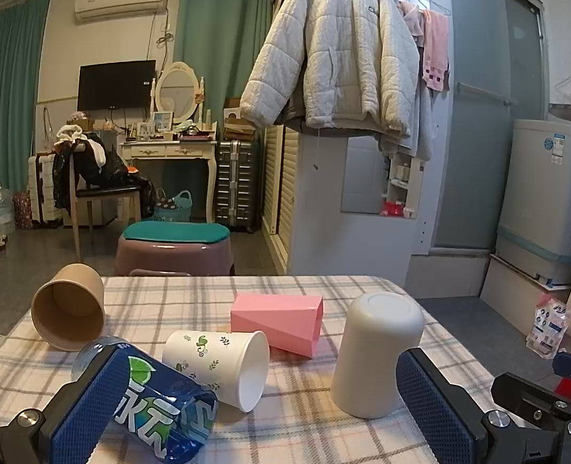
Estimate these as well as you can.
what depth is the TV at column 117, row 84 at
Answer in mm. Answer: 2399 mm
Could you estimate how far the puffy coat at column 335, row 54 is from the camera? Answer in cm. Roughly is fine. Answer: 105 cm
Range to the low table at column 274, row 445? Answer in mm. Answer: 222 mm
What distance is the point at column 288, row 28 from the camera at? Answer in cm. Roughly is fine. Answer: 99 cm
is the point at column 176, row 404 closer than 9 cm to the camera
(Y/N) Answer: N
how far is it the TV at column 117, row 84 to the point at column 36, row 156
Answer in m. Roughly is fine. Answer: 0.95 m
